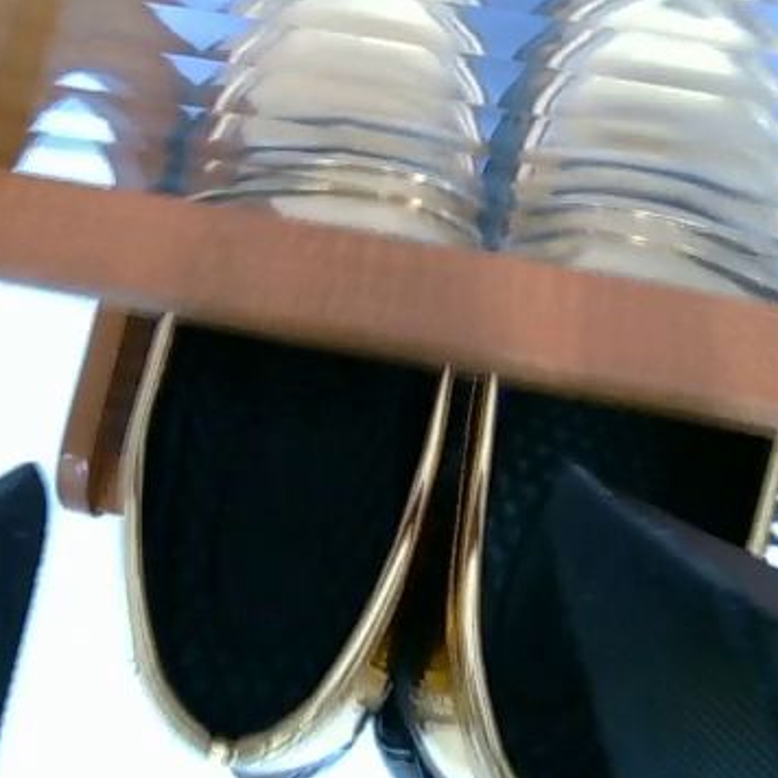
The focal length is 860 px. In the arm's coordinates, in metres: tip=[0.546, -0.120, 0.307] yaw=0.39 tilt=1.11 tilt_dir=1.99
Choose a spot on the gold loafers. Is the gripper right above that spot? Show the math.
Gold loafers: pixel (285, 588)
Where the gripper would land: (312, 514)
Error right in the image ≈ -0.006 m
Error up in the image ≈ -0.016 m
Image right, in the arm's axes = (cos(yaw), sin(yaw)) = (cos(0.39), sin(0.39)) = (0.925, 0.380)
Image up, in the arm's axes = (-sin(yaw), cos(yaw)) = (-0.380, 0.925)
Move = error right · image right + error up · image up = -0.006 · (0.925, 0.380) + (-0.016) · (-0.380, 0.925) = (0.001, -0.017) m
New position = tip + move = (0.546, -0.120) + (0.001, -0.017) = (0.547, -0.137) m
Length of the move = √(0.001² + (-0.017)²) = 0.017 m
Lined up (within 0.02 m)? 0.017 < 0.02, so yes
